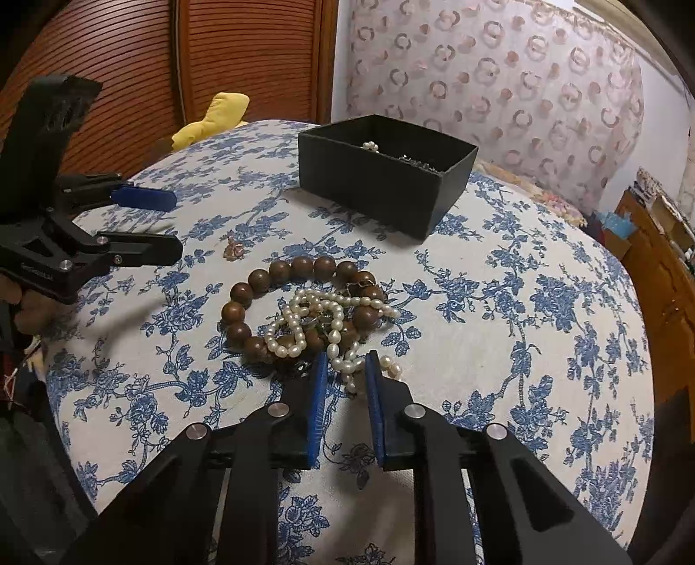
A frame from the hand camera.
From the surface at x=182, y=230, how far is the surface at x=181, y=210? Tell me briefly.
Around 3.9 cm, point to point.
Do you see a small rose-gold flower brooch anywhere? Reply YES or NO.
YES
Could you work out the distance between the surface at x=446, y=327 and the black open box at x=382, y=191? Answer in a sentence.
I'd say 10.7 cm.
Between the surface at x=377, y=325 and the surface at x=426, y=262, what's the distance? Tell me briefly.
~7.3 cm
